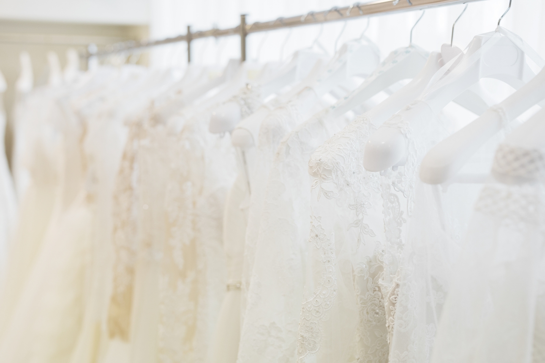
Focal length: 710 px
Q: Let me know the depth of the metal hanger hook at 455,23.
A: Seen from the camera, the metal hanger hook at 455,23 lies at a depth of 44.4 inches.
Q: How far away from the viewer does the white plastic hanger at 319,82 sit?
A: From where the picture was taken, the white plastic hanger at 319,82 is about 45.7 inches away.
